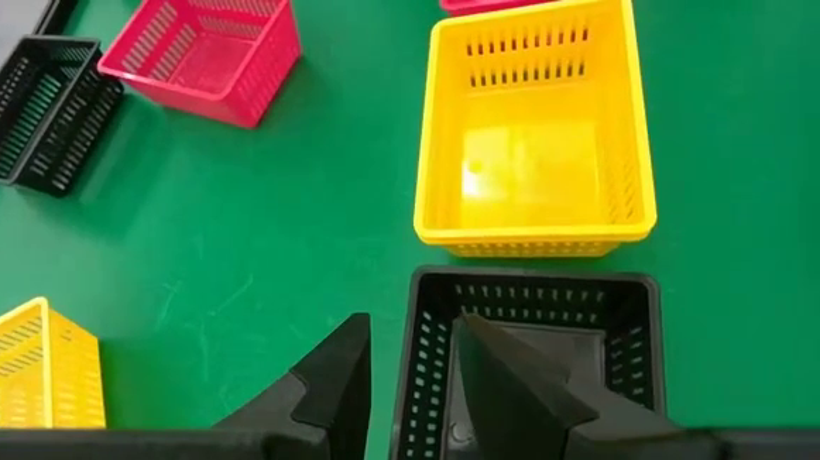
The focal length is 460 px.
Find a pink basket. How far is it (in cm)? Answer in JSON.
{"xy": [203, 54], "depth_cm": 44.7}
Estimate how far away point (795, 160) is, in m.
0.263
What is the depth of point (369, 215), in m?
0.331
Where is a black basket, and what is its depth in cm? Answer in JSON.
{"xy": [21, 129], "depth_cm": 45.9}
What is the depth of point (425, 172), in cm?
25.7
